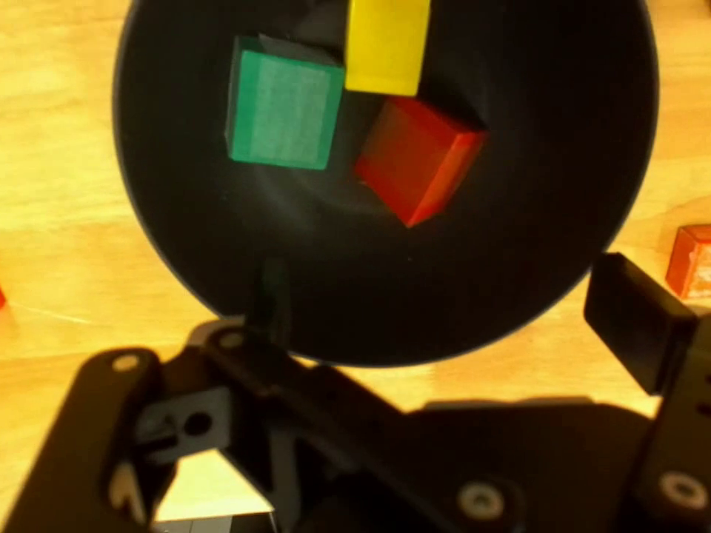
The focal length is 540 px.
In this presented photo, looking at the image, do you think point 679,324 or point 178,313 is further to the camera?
point 178,313

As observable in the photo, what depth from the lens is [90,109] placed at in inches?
9.12

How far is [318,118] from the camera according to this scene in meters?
0.198

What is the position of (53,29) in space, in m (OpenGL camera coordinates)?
(-0.119, 0.094, -0.218)

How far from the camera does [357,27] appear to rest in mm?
186

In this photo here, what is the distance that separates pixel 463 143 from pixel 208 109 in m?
0.098

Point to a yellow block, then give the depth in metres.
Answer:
[387,44], 0.189 metres

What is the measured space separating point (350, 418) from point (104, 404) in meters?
0.042

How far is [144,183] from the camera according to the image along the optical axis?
180mm

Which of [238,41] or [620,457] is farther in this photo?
[238,41]

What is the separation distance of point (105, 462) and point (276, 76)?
0.145 metres

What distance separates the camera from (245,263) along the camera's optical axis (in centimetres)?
22.0

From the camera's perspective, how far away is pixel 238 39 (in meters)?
0.201

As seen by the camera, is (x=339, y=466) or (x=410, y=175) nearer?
(x=339, y=466)

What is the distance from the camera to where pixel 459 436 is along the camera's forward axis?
3.33 inches

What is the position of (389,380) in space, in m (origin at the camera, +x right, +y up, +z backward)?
(0.019, -0.062, -0.296)

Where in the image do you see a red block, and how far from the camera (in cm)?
[417,160], 21.5 cm

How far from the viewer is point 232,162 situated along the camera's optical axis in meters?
0.225

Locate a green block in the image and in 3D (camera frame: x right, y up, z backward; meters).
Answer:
[286,107], at (-0.024, 0.057, -0.195)
